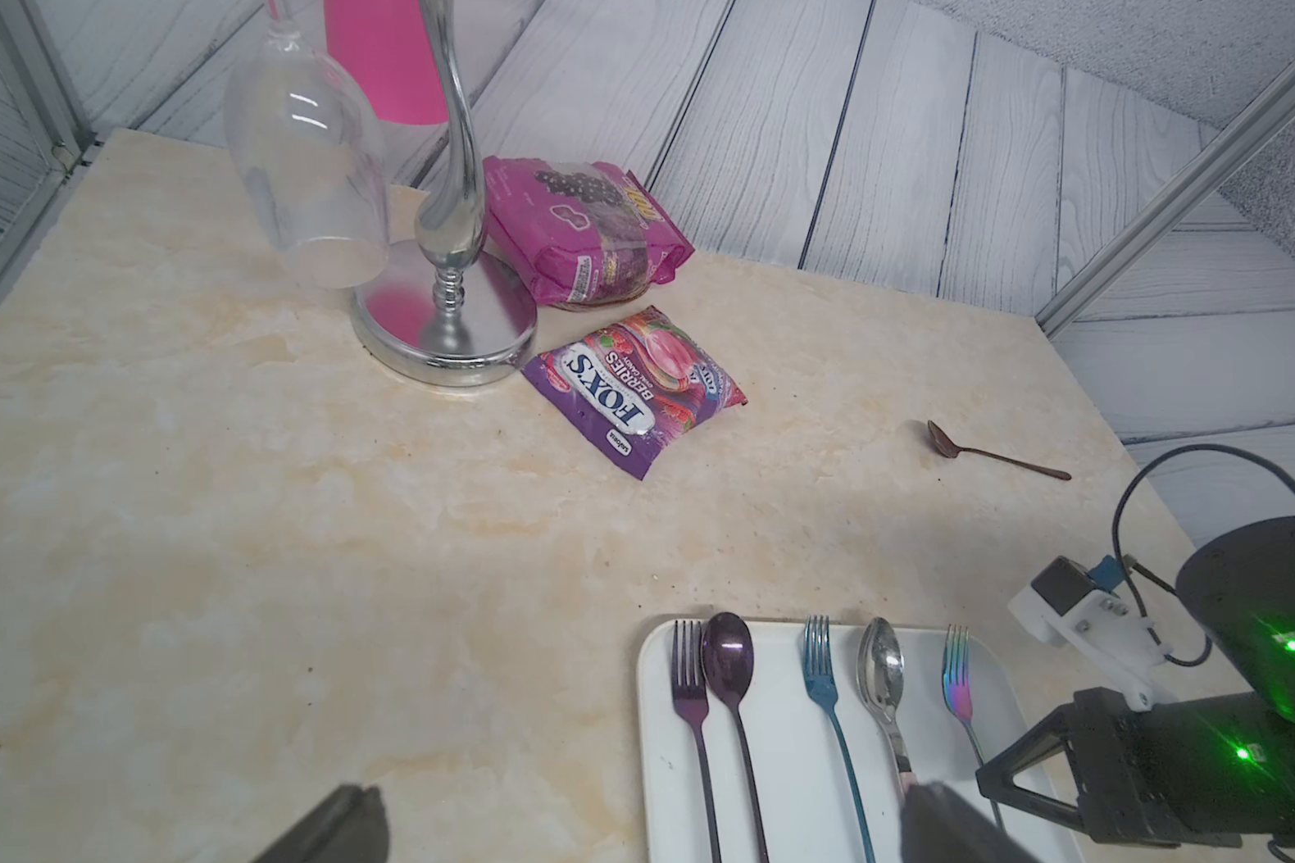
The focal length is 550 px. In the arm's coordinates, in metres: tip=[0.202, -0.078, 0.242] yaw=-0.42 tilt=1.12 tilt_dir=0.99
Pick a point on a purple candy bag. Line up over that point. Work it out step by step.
Purple candy bag: pixel (582, 230)
Spot straight below the gripper: (478, 861)
Gap right in the picture ~ 0.017 m
Gap up in the picture ~ 0.401 m
Picture right, in the arm's axes = (cos(yaw), sin(yaw)) = (cos(-0.42), sin(-0.42)) = (0.913, -0.408)
Picture up, in the arm's axes = (-sin(yaw), cos(yaw)) = (0.408, 0.913)
Move = gap right * picture right + gap up * picture up = 0.017 * (0.913, -0.408) + 0.401 * (0.408, 0.913) = (0.179, 0.359) m
New position = tip + move = (0.202, -0.078) + (0.179, 0.359) = (0.381, 0.281) m
Distance to move = sqrt(0.179**2 + 0.359**2) = 0.401 m
Lined up before the move (within 0.02 m)? 0.401 >= 0.02, so no
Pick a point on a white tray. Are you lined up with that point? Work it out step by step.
White tray: pixel (806, 801)
Spot straight below the gripper: (478, 861)
Gap right in the picture ~ 0.191 m
Gap up in the picture ~ 0.031 m
Picture right, in the arm's axes = (cos(yaw), sin(yaw)) = (cos(-0.42), sin(-0.42)) = (0.913, -0.408)
Picture up, in the arm's axes = (-sin(yaw), cos(yaw)) = (0.408, 0.913)
Move = gap right * picture right + gap up * picture up = 0.191 * (0.913, -0.408) + 0.031 * (0.408, 0.913) = (0.187, -0.050) m
New position = tip + move = (0.202, -0.078) + (0.187, -0.050) = (0.389, -0.128) m
Distance to move = sqrt(0.187**2 + (-0.050)**2) = 0.194 m
Lined up (within 0.02 m)? 0.194 >= 0.02, so no
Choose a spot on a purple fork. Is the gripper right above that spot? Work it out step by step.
Purple fork: pixel (691, 706)
Spot straight below the gripper: (478, 861)
Gap right in the picture ~ 0.116 m
Gap up in the picture ~ 0.076 m
Picture right, in the arm's axes = (cos(yaw), sin(yaw)) = (cos(-0.42), sin(-0.42)) = (0.913, -0.408)
Picture up, in the arm's axes = (-sin(yaw), cos(yaw)) = (0.408, 0.913)
Move = gap right * picture right + gap up * picture up = 0.116 * (0.913, -0.408) + 0.076 * (0.408, 0.913) = (0.137, 0.022) m
New position = tip + move = (0.202, -0.078) + (0.137, 0.022) = (0.339, -0.056) m
Distance to move = sqrt(0.137**2 + 0.022**2) = 0.139 m
Lined up (within 0.02 m)? 0.139 >= 0.02, so no
